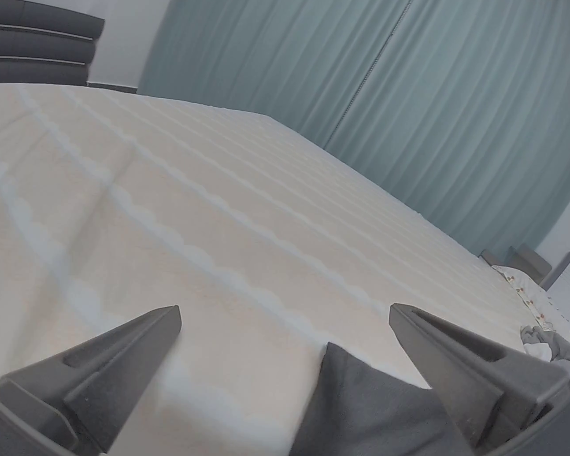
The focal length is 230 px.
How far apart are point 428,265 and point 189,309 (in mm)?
468

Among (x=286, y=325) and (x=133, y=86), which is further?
(x=133, y=86)

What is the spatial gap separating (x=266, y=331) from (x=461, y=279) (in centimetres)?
57.3

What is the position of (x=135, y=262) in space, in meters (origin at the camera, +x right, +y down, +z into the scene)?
(-0.093, 0.024, 0.129)

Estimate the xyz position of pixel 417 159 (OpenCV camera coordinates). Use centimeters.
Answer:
(77.9, -38.5, 118.9)

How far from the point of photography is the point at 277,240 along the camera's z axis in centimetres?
23.5

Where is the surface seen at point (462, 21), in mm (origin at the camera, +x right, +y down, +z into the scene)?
(1042, -1145, 775)

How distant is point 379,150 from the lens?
1229 millimetres

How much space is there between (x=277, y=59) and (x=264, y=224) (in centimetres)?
140.0

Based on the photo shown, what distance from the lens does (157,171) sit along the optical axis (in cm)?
21.6

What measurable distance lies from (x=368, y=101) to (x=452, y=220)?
912 millimetres

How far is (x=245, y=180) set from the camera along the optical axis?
12.22 inches

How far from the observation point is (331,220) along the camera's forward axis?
0.352 meters

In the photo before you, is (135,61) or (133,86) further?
(133,86)

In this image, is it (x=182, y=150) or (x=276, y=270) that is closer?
(x=276, y=270)

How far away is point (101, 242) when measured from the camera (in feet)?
0.405

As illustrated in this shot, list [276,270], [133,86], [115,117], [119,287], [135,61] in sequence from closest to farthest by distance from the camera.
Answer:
[119,287] < [276,270] < [115,117] < [135,61] < [133,86]

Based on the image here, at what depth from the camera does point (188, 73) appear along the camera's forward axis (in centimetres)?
139.3

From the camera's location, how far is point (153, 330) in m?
0.079

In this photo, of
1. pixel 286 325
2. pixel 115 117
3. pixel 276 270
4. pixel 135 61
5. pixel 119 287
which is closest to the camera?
pixel 119 287

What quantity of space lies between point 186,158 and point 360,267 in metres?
0.259

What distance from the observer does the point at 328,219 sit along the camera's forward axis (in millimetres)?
349

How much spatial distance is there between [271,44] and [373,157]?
0.963 m
